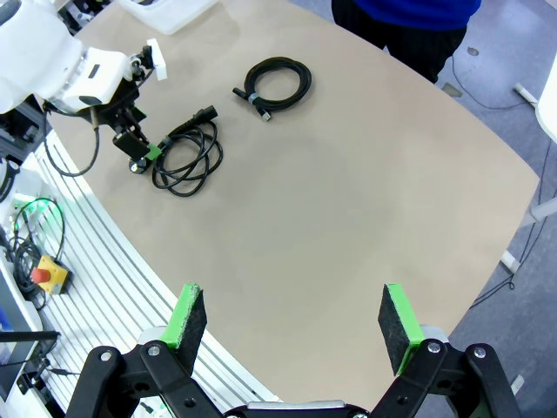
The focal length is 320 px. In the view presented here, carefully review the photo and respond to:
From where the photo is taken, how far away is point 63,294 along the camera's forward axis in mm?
679

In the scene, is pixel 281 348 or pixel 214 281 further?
pixel 214 281

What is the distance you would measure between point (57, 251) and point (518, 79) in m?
2.378

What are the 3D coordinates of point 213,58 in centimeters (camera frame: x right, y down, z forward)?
(-13.9, -32.7, 60.3)

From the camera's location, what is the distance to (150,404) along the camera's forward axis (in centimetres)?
53.5

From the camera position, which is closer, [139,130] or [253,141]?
[139,130]

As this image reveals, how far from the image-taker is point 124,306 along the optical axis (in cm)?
64.9

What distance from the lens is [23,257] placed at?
702 mm

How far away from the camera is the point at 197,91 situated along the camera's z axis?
585mm

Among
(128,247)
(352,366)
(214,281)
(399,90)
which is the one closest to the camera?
(352,366)

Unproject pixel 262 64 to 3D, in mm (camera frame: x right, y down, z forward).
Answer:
(-34, -289, 562)

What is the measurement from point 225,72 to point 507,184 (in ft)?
1.904

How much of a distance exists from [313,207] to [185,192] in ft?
0.724

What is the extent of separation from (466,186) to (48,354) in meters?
1.059

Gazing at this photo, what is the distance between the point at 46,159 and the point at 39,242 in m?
0.267

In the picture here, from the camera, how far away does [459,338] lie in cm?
118.2

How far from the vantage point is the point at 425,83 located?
530 millimetres

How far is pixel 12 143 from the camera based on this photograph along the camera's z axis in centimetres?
149.6

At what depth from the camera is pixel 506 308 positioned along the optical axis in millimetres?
1173

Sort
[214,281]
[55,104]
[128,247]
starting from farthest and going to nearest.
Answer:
1. [128,247]
2. [214,281]
3. [55,104]

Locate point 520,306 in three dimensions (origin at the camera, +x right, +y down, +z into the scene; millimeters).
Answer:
(1153, 442, 1161)

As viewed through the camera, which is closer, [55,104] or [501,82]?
[55,104]

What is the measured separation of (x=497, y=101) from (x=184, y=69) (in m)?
1.673
